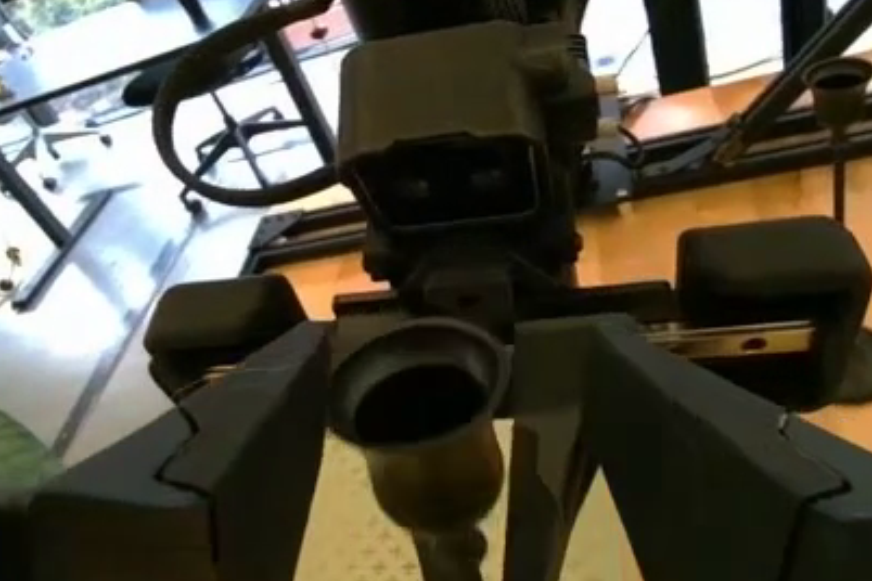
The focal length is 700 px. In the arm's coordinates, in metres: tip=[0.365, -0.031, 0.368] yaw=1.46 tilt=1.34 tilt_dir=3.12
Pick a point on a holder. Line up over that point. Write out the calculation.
Holder: at (424, 402)
Spot straight below the gripper: (478, 409)
Offset right in the picture ≈ -0.010 m
Offset up in the picture ≈ 0.005 m
Picture right, in the arm's axes = (cos(yaw), sin(yaw)) = (cos(1.46), sin(1.46)) = (0.111, 0.994)
Picture up, in the arm's axes = (-sin(yaw), cos(yaw)) = (-0.994, 0.111)
Move = offset right × picture right + offset up × picture up = -0.010 × (0.111, 0.994) + 0.005 × (-0.994, 0.111) = (-0.006, -0.009) m
Target = tip + move = (0.365, -0.031) + (-0.006, -0.009) = (0.359, -0.040) m
Length of the move = √((-0.006)² + (-0.009)²) = 0.011 m
Already lined up (within 0.02 m)? 0.011 < 0.02, so yes
